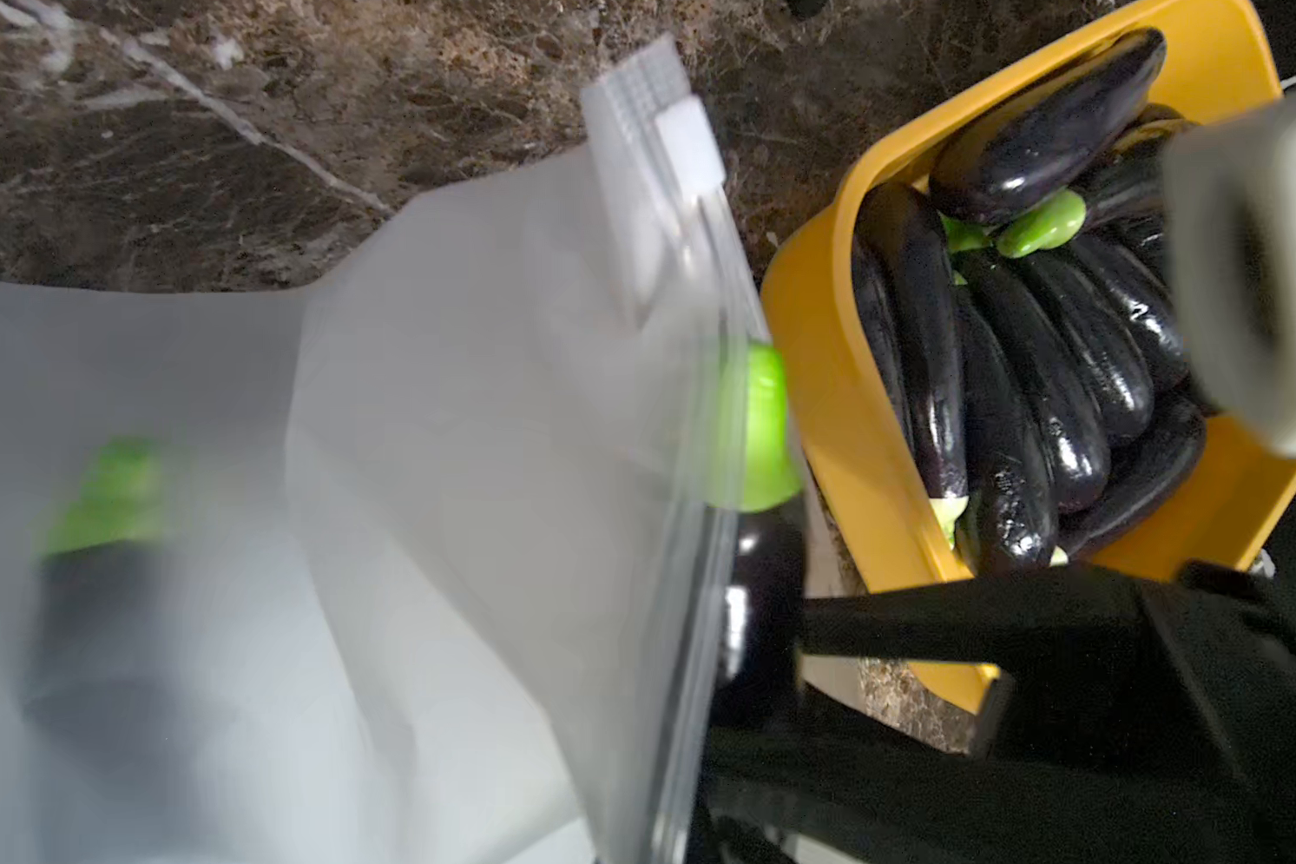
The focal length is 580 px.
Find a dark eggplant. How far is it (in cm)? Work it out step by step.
Location: (1041, 363)
Edges: (992, 252), (1095, 499)
Apparent size = sqrt((1095 - 992)**2 + (499 - 252)**2) = 268 px
Physical size ~ 12.4 cm
Depth = focal length * physical size / apparent size = 580 * 12.4 / 268 = 26.8 cm
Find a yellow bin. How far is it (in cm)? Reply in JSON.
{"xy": [1214, 522], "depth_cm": 30.6}
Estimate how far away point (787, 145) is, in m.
0.275
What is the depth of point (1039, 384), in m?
0.275
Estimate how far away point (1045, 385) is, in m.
0.274
